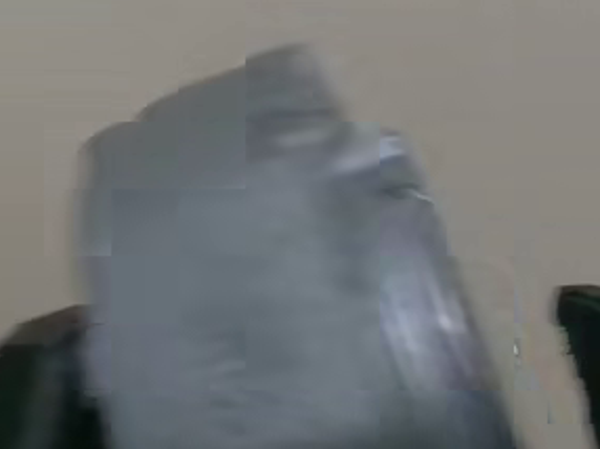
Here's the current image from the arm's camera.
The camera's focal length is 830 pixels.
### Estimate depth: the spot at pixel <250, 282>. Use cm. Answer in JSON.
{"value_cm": 8.4}

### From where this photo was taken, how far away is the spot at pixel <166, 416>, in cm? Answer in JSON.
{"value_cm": 7.7}

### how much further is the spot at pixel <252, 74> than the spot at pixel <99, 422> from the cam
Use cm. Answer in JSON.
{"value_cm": 2.8}

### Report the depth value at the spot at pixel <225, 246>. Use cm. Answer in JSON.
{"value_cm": 8.6}

